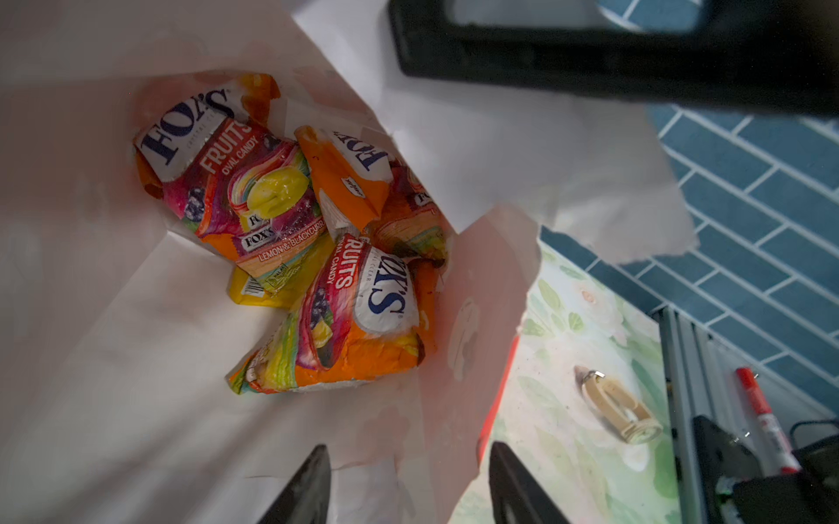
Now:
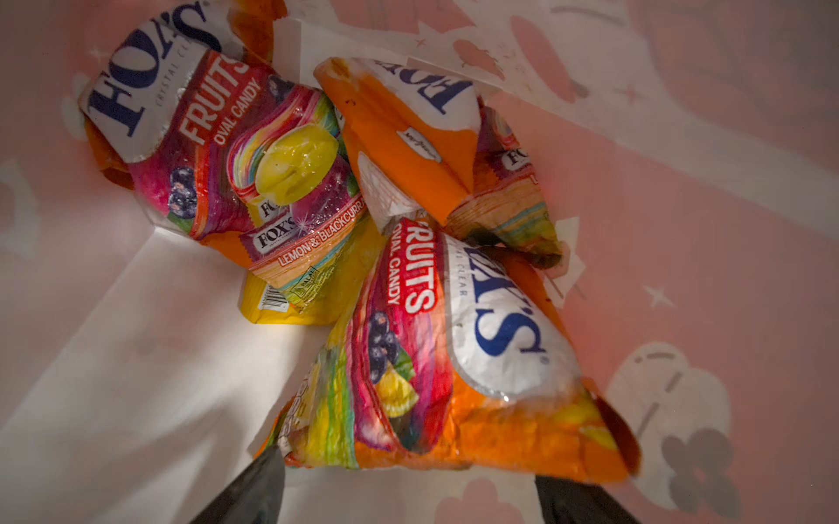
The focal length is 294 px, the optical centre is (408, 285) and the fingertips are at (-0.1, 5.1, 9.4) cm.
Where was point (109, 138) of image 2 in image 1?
[152, 165]
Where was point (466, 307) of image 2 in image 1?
[367, 287]
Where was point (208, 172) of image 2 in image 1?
[214, 192]
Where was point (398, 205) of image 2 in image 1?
[340, 221]
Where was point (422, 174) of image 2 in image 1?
[353, 205]
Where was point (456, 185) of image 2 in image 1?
[372, 212]
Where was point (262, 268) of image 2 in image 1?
[246, 262]
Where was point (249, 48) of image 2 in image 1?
[253, 117]
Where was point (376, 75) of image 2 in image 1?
[333, 142]
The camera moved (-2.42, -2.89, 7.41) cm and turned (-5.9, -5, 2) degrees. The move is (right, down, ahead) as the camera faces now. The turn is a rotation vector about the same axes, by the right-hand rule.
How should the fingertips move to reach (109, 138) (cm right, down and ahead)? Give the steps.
Match in image 1: (152, 165)
Lens distortion: small
Without the rotation = (152, 165) rotated by (5.9, 5, -2) degrees = (180, 147)
Parallax in x = 180 - 109 = 71 px
Pixels from centre = 180 - 408 = -228 px
Depth = (focal length × move right - pixels from centre × move ahead) / parallax = (294 × (-2.42) - (-228) × 7.41) / 71 = (-711.48 - (-1689.48)) / 71 = 978 / 71 = 13.8 cm
Right of the camera ≈ -14.0 cm
Down from the camera ≈ -6.6 cm
From the fingertips = (right, down, depth) - fingertips = (-14.0, -6.6, 13.8) - (-0.1, 5.1, 9.4) = (-13.9, -11.7, 4.4) cm
Between the fingers? no
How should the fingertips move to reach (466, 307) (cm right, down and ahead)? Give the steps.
Match in image 1: (367, 287)
Lens distortion: small
Without the rotation = (367, 287) rotated by (5.9, 5, -2) degrees = (392, 258)
Parallax in x = 392 - 466 = -74 px
Pixels from centre = 392 - 408 = -16 px
Depth = (focal length × move right - pixels from centre × move ahead) / parallax = (294 × (-2.42) - (-16) × 7.41) / (-74) = (-711.48 - (-118.56)) / (-74) = -592.92 / (-74) = 8.0 cm
Right of the camera = (x - centre x) × depth / focal length = (466 - 408) × 8.0 / 294 = 1.6 cm
Down from the camera = (y - centre y) × depth / focal length = (307 - 285) × 8.0 / 294 = 0.6 cm
From the fingertips = (right, down, depth) - fingertips = (1.6, 0.6, 8.0) - (-0.1, 5.1, 9.4) = (1.7, -4.5, -1.4) cm
Between the fingers? no
